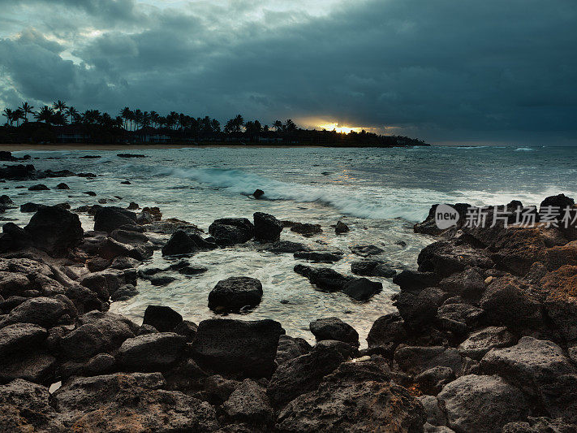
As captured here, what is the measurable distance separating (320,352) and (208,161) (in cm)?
4735

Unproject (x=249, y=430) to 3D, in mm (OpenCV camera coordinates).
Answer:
(-298, 1630, 2937)

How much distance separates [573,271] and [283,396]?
3705mm

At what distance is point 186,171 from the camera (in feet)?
109

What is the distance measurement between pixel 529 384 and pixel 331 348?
1.65m

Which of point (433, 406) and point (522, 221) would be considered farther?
point (522, 221)

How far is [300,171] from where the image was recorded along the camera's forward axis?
35.7 meters

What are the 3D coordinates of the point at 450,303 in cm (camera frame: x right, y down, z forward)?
(221, 118, 522)

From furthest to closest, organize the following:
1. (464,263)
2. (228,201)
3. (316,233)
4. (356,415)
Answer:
(228,201) → (316,233) → (464,263) → (356,415)

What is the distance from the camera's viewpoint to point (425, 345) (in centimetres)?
457

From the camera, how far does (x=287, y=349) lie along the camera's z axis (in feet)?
13.7

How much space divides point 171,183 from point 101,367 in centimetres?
2328

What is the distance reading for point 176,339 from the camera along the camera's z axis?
3951 millimetres

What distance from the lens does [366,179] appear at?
1094 inches

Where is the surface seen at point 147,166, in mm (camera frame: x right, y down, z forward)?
(-14012, -4994, 38198)

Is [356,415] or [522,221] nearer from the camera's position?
[356,415]

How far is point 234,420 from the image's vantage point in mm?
3039

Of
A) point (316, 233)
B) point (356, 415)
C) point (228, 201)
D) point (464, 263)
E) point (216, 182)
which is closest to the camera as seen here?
point (356, 415)

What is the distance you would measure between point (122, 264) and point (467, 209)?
8474 mm

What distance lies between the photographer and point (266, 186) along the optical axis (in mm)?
22538

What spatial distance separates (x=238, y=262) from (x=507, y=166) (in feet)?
157

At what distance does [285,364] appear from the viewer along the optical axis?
3576 mm

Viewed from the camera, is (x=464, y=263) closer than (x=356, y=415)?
No
